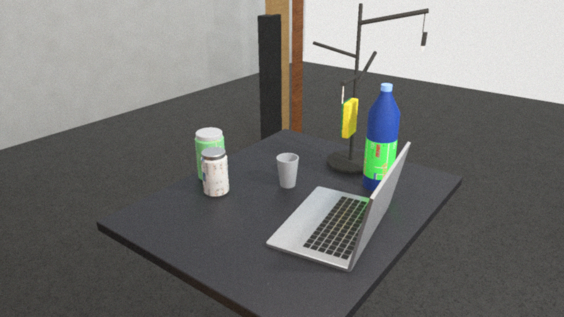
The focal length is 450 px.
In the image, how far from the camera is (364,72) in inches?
55.88

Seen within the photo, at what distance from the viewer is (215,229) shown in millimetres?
1147

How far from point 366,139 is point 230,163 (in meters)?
0.469

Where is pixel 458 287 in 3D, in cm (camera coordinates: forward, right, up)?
(228.2, 89.7, -65.7)

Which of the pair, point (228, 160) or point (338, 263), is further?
point (228, 160)

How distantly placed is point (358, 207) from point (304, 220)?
16.0 cm

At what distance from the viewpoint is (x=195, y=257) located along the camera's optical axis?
1045mm

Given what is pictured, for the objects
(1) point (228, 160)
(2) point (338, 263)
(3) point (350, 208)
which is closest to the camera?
(2) point (338, 263)

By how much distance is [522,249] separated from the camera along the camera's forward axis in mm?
2565

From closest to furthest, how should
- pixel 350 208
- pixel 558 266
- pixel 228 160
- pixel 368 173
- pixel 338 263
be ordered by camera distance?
pixel 338 263 < pixel 350 208 < pixel 368 173 < pixel 228 160 < pixel 558 266

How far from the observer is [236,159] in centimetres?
152.4

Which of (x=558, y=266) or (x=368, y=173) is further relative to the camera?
(x=558, y=266)

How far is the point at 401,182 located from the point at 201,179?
61.3cm

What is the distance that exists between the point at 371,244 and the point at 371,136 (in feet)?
1.061

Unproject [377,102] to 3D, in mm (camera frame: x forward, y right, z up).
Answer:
(1233, 262, 155)

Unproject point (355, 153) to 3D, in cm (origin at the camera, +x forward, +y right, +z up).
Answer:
(153.1, 25.0, 1.8)

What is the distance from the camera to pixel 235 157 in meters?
1.538

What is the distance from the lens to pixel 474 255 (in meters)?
2.516

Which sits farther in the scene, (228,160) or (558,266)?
(558,266)

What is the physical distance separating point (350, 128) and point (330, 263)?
0.475 meters

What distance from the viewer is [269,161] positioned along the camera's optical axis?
59.43 inches

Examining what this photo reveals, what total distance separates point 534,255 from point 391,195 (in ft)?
5.876

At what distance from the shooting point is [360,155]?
4.963 ft
